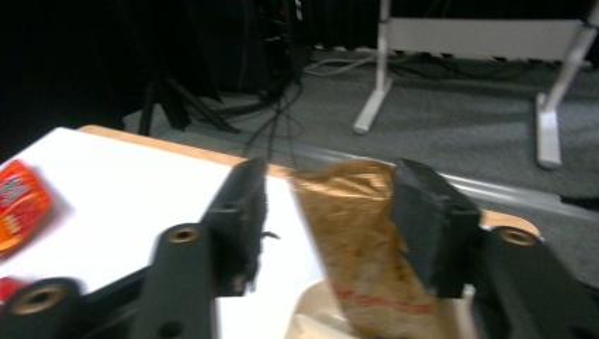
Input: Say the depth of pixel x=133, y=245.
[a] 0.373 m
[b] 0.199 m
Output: a
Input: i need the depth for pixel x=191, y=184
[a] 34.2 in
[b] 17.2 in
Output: b
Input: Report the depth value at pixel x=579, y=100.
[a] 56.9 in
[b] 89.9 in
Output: a
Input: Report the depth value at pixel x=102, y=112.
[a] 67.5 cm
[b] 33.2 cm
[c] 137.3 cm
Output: c
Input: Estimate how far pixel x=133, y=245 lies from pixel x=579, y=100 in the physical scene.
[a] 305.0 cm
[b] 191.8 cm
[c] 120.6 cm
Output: b
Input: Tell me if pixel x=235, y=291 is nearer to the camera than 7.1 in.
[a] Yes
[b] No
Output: a
